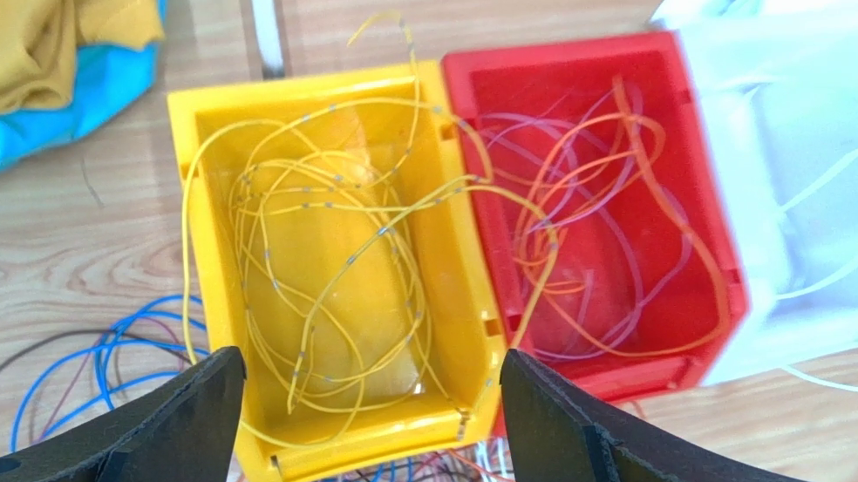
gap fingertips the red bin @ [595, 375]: 7.0 in
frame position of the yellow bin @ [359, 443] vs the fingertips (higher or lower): lower
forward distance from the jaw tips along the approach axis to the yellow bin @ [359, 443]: 1.4 in
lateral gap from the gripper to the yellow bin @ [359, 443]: left: 0.3 in
